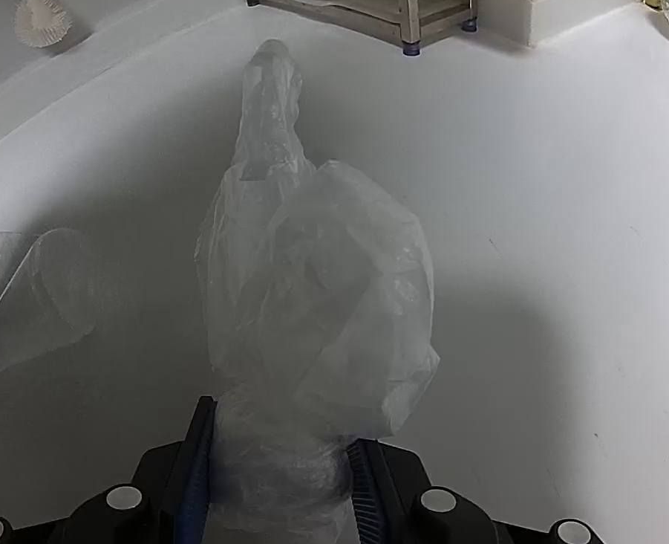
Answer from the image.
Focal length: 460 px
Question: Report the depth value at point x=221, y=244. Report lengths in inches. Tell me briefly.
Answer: The distance from the camera to point x=221, y=244 is 4.0 in.

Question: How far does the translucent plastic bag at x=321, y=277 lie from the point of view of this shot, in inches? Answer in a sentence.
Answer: Along the camera's viewing axis, the translucent plastic bag at x=321, y=277 is 3.6 in out.

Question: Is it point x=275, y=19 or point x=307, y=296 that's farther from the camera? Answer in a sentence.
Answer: Depth comparison of point x=275, y=19 and point x=307, y=296: the farther is point x=275, y=19.

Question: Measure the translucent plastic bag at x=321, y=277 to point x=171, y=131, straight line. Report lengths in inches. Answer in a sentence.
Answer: The direct distance between the translucent plastic bag at x=321, y=277 and point x=171, y=131 works out to 8.8 in.

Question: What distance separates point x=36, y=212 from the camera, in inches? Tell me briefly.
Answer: Point x=36, y=212 is at a depth of 9.5 in.

